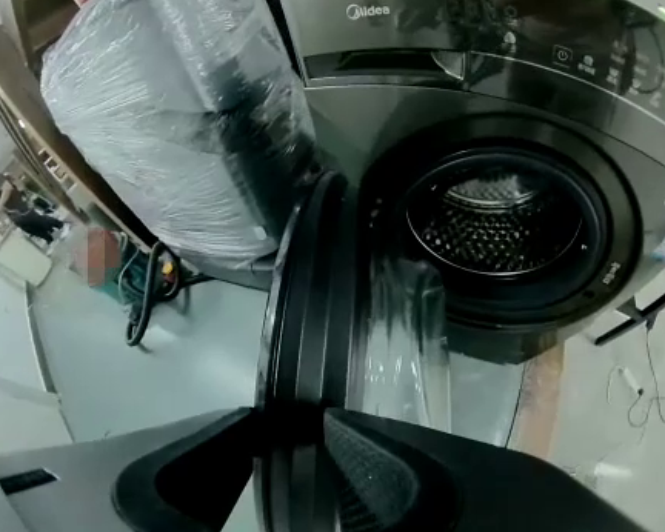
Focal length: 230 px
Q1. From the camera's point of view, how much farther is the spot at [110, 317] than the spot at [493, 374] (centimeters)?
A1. 35.6 cm.

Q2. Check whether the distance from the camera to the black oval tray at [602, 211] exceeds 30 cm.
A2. Black oval tray not found.

